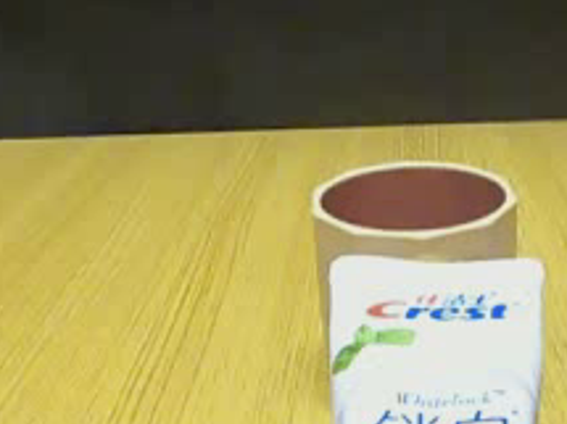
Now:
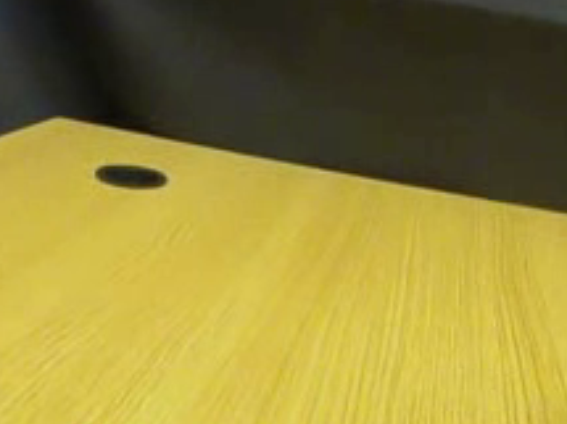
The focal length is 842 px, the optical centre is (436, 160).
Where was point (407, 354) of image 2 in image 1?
[80, 325]
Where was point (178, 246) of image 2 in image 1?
out of view
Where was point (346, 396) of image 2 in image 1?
[5, 379]
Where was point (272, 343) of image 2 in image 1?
out of view
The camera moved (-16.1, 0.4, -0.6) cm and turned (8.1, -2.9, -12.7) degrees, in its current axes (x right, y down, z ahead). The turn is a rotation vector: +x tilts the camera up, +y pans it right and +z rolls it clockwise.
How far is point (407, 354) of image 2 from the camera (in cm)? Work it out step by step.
Same point in image 1: (80, 325)
Lens distortion: too large to triangulate
Depth by eye ≈ 37.4 cm
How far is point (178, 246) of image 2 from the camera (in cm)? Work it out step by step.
Same point in image 1: out of view, so can't triangulate
Depth by eye ≈ 45.7 cm
